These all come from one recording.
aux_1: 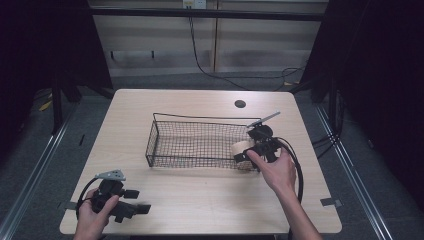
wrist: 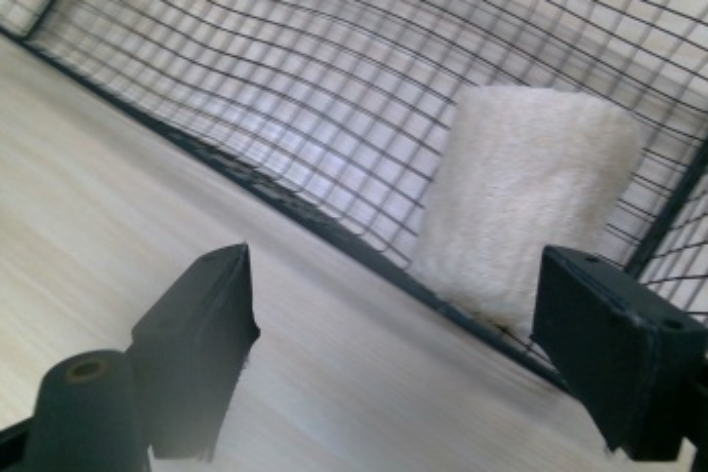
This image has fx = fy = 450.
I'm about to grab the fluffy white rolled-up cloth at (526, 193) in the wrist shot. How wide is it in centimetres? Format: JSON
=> {"result_cm": 5.8}
